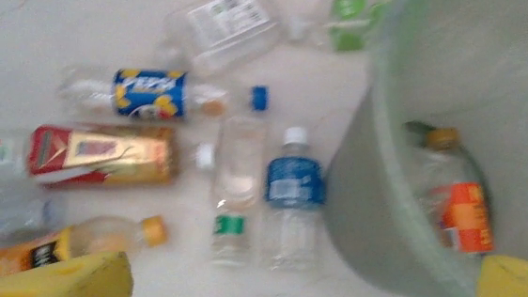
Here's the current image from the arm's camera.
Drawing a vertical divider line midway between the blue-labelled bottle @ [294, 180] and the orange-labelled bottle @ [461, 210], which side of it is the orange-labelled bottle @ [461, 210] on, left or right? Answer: right
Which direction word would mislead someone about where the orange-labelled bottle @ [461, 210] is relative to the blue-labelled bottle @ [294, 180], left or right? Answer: left
